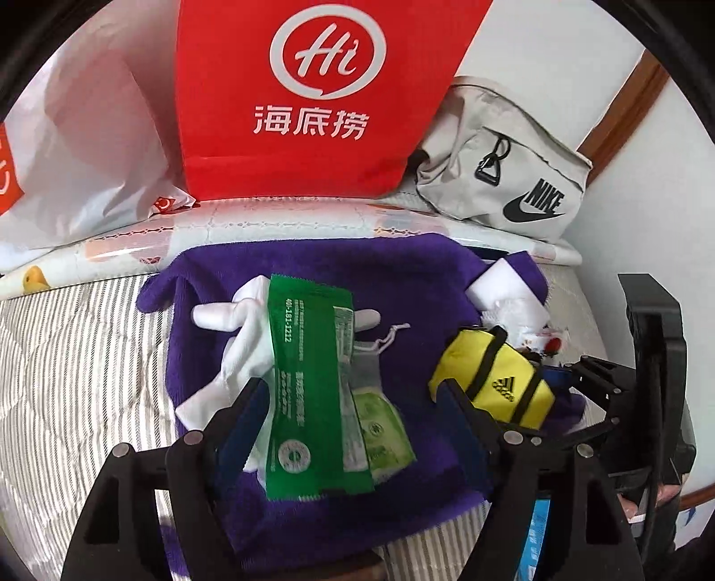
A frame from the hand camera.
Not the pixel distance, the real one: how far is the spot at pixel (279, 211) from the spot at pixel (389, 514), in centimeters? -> Approximately 23.7 cm.
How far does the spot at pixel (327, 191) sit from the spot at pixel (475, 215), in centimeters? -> Approximately 17.4 cm.
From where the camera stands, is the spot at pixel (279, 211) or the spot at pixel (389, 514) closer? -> The spot at pixel (389, 514).
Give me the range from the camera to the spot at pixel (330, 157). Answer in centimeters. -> Approximately 22.3 cm.
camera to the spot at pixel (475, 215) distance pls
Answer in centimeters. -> Approximately 29.0 cm.
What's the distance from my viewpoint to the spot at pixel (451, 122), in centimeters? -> Approximately 23.9 cm.
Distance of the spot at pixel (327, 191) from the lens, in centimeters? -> Approximately 26.0 cm.
